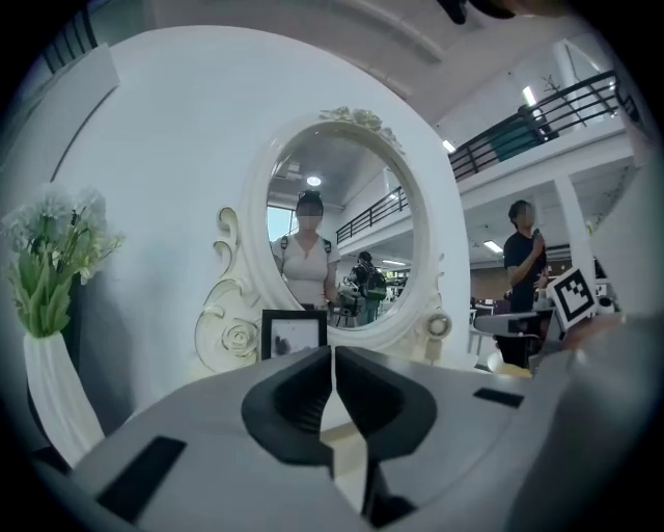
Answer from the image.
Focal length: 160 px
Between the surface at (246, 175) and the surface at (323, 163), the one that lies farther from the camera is the surface at (323, 163).
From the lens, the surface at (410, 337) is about 15 inches away.
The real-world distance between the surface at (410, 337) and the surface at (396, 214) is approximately 15 inches.
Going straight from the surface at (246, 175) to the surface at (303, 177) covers 6 inches.
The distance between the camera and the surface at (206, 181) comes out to 10 inches.
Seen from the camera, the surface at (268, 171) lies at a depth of 11 inches.
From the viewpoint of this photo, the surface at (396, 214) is 19 inches away.
